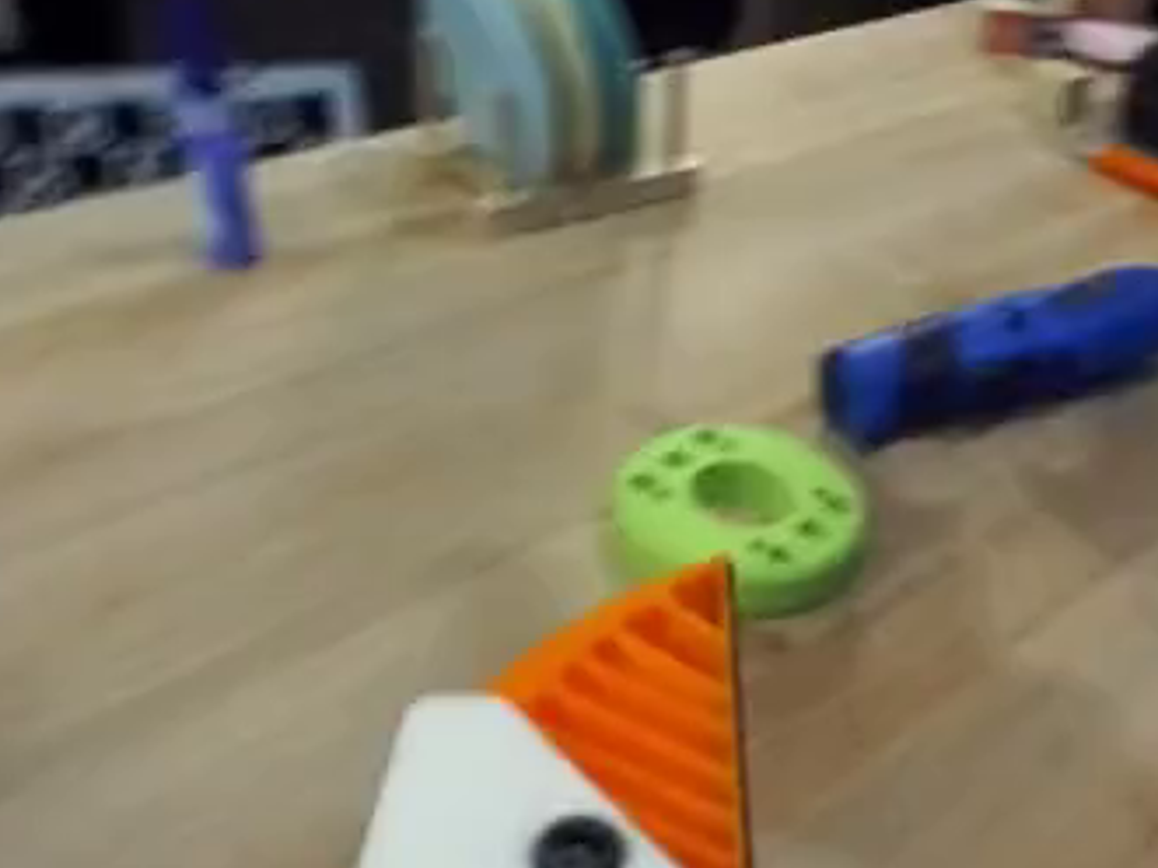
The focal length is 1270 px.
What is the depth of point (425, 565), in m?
0.432
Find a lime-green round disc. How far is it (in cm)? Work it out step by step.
Pixel: (732, 491)
Edge pixels: (618, 475), (857, 555)
Size in pixels = √((857 - 618)² + (555 - 475)²) = 252 px
Real size ≈ 8.9 cm
Depth = focal length · real size / size in pixels = 1270 · 8.9 / 252 = 44.9 cm
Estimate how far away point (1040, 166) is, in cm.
77.0
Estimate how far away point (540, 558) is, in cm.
44.3
